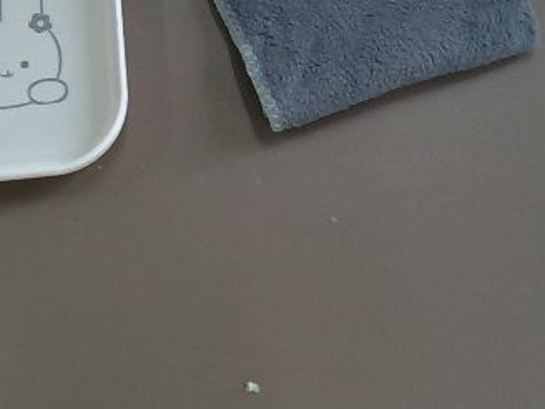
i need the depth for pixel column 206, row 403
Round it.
The distance from the camera to pixel column 206, row 403 is 32 cm.
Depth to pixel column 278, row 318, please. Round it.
The distance from the camera to pixel column 278, row 318 is 33 cm.
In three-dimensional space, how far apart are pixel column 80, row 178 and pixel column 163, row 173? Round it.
Measured point to point, pixel column 80, row 178 and pixel column 163, row 173 are 4 cm apart.
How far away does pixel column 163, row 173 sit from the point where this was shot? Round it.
Looking through the camera, pixel column 163, row 173 is about 34 cm away.
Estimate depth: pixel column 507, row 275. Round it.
In camera coordinates, pixel column 507, row 275 has a depth of 33 cm.
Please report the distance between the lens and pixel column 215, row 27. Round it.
Pixel column 215, row 27 lies at roughly 35 cm from the camera.
